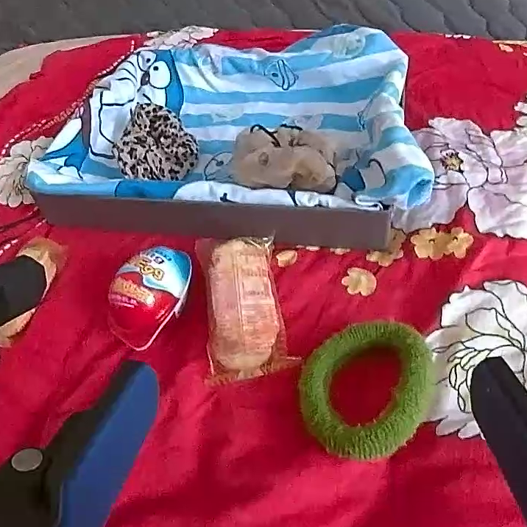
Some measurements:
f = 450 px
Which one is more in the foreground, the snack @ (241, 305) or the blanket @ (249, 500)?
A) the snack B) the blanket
B
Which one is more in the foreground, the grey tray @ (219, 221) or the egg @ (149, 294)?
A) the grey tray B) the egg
B
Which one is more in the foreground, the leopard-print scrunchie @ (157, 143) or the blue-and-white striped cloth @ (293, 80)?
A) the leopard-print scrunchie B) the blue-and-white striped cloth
A
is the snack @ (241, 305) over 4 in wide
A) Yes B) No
B
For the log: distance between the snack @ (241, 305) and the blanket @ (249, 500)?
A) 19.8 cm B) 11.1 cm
B
